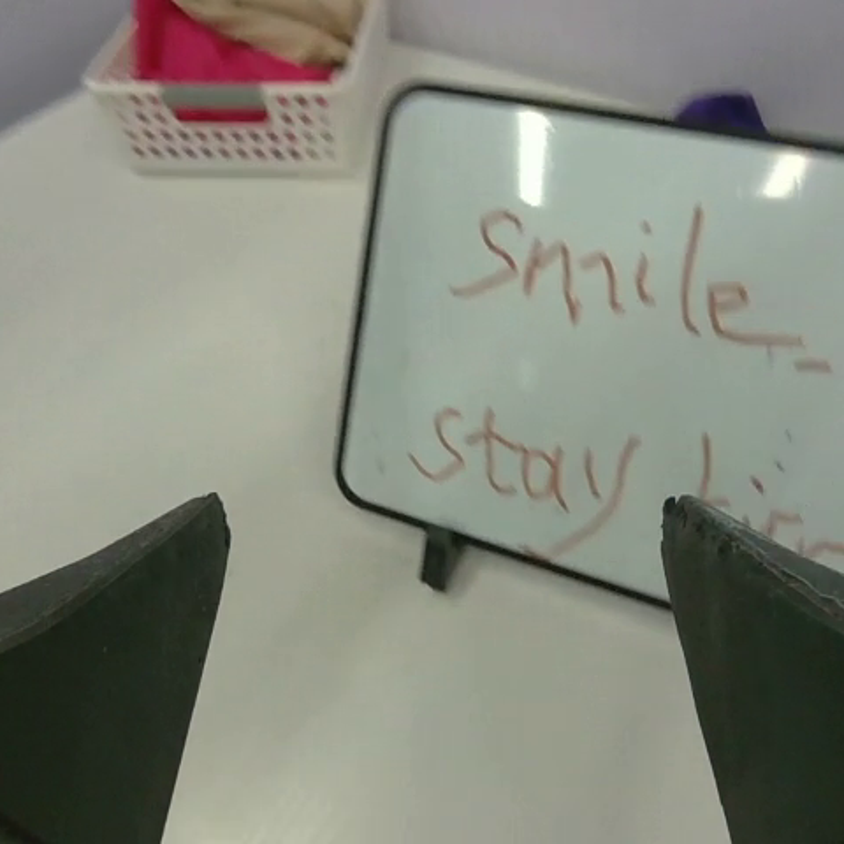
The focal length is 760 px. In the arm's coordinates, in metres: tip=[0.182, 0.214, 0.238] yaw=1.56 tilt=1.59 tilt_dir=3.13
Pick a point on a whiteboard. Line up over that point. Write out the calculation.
Whiteboard: pixel (778, 326)
Going straight down, the gripper lands at: (471, 806)
Gap right in the picture ≈ 0.130 m
Gap up in the picture ≈ 0.144 m
Picture right, in the arm's axes = (cos(yaw), sin(yaw)) = (cos(1.56), sin(1.56)) = (0.011, 1.000)
Picture up, in the arm's axes = (-sin(yaw), cos(yaw)) = (-1.000, 0.011)
Move = gap right · picture right + gap up · picture up = 0.130 · (0.011, 1.000) + 0.144 · (-1.000, 0.011) = (-0.143, 0.132) m
Target = tip + move = (0.182, 0.214) + (-0.143, 0.132) = (0.039, 0.346) m
Length of the move = √((-0.143)² + 0.132²) = 0.195 m
Lined up already (within 0.02 m)? 0.195 ≥ 0.02, so no
